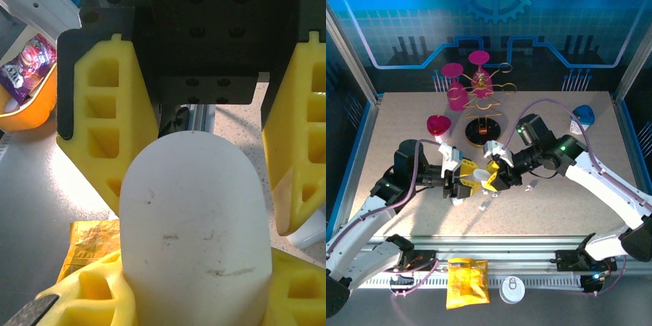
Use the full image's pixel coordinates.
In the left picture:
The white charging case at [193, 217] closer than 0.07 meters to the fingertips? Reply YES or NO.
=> YES
